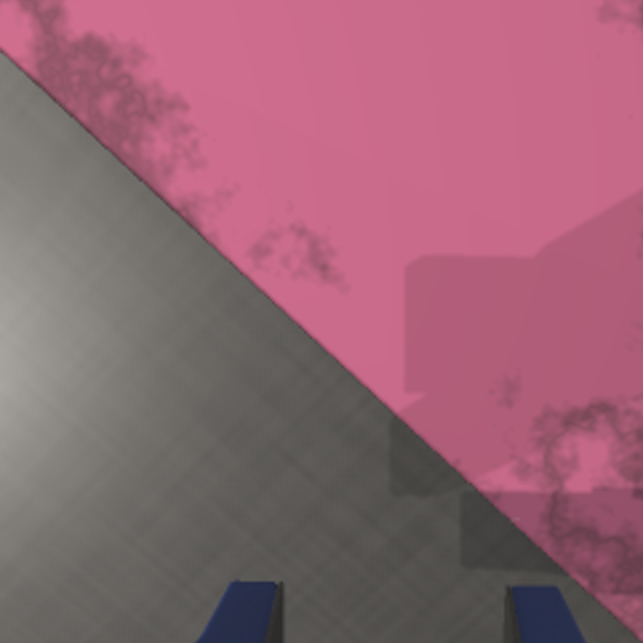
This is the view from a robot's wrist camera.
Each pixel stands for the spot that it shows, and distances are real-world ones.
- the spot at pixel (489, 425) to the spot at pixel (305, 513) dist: 4.3 centimeters
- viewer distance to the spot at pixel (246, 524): 22.1 centimeters
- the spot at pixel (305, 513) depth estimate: 22.0 centimeters
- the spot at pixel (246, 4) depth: 19.3 centimeters
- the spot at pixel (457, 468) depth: 21.5 centimeters
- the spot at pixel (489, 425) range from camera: 21.1 centimeters
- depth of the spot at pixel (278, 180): 20.1 centimeters
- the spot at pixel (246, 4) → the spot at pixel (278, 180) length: 3.2 centimeters
